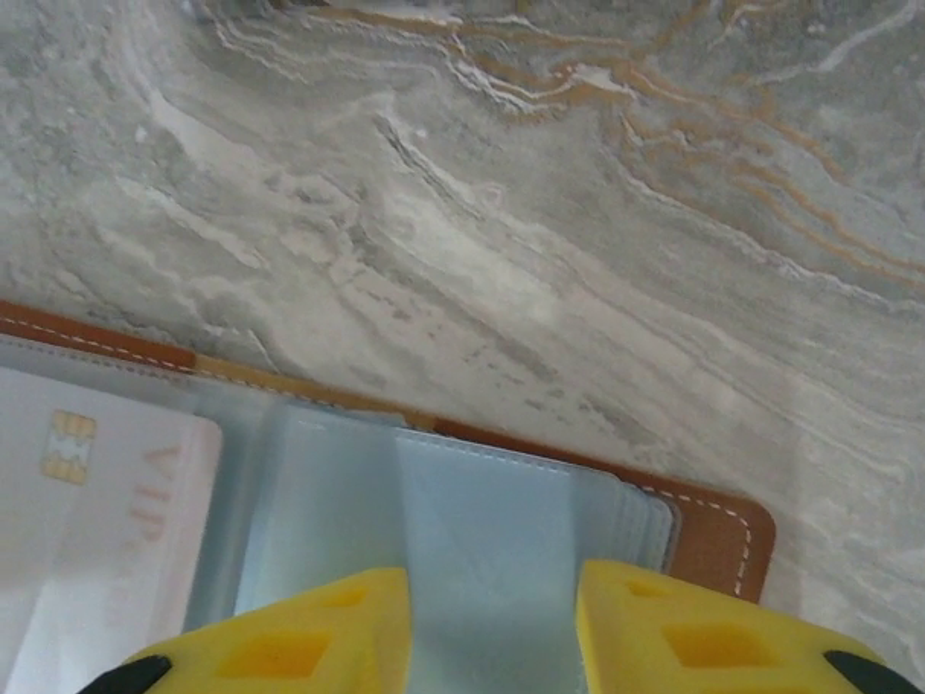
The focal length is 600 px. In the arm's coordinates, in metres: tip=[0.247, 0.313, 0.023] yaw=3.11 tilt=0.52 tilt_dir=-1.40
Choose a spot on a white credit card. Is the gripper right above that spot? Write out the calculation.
White credit card: at (107, 476)
Where the gripper would land: (497, 590)
Offset right in the picture: about -0.063 m
Offset up in the picture: about 0.019 m
Picture right, in the arm's axes = (cos(yaw), sin(yaw)) = (cos(3.11), sin(3.11)) = (-1.000, 0.032)
Picture up, in the arm's axes = (-sin(yaw), cos(yaw)) = (-0.032, -1.000)
Move = offset right * picture right + offset up * picture up = -0.063 * (-1.000, 0.032) + 0.019 * (-0.032, -1.000) = (0.062, -0.021) m
New position = tip + move = (0.247, 0.313) + (0.062, -0.021) = (0.309, 0.292) m
Length of the move = sqrt(0.062^2 + (-0.021)^2) = 0.065 m
Lined up (within 0.02 m)? 0.065 >= 0.02, so no
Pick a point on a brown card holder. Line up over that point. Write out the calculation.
Brown card holder: at (723, 549)
Where the gripper would land: (497, 590)
Offset right in the picture: about 0.037 m
Offset up in the picture: about 0.005 m
Picture right, in the arm's axes = (cos(yaw), sin(yaw)) = (cos(3.11), sin(3.11)) = (-1.000, 0.032)
Picture up, in the arm's axes = (-sin(yaw), cos(yaw)) = (-0.032, -1.000)
Move = offset right * picture right + offset up * picture up = 0.037 * (-1.000, 0.032) + 0.005 * (-0.032, -1.000) = (-0.037, -0.004) m
New position = tip + move = (0.247, 0.313) + (-0.037, -0.004) = (0.210, 0.309) m
Length of the move = sqrt((-0.037)^2 + (-0.004)^2) = 0.037 m
Lined up before the move (within 0.02 m)? 0.037 >= 0.02, so no
